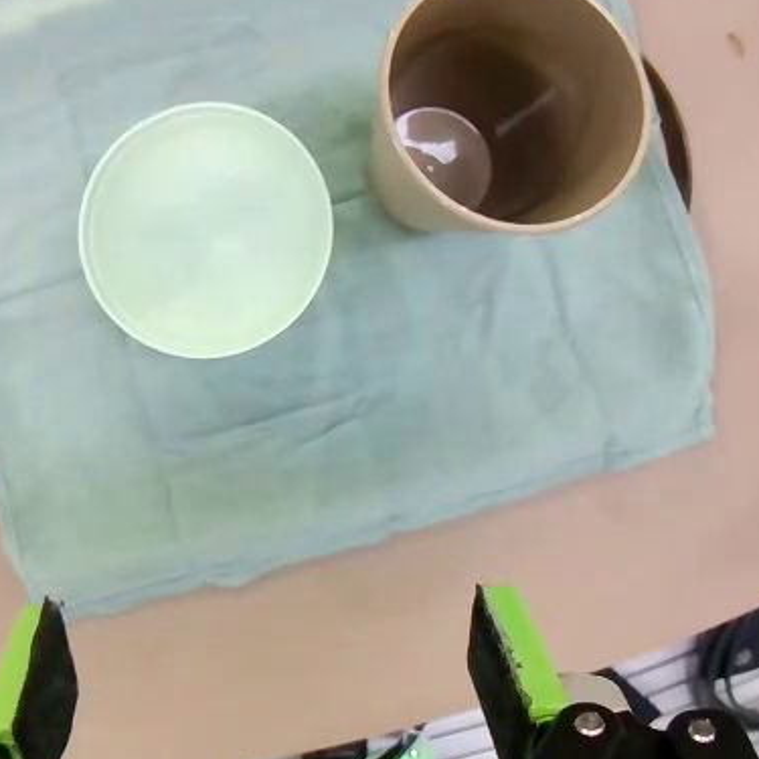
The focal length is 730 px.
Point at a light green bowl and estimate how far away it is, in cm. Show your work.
Position in the image: (207, 205)
Edges: (205, 104), (205, 357)
Apparent size = 357 - 104 = 253 px
Actual size: about 11.6 cm
Depth = focal length * actual size / apparent size = 730 * 11.6 / 253 = 33.5 cm
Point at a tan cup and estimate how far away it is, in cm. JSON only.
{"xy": [513, 114], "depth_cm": 31.8}
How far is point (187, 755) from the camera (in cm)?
42.5
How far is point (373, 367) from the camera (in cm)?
37.7
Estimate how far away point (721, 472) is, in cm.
40.2
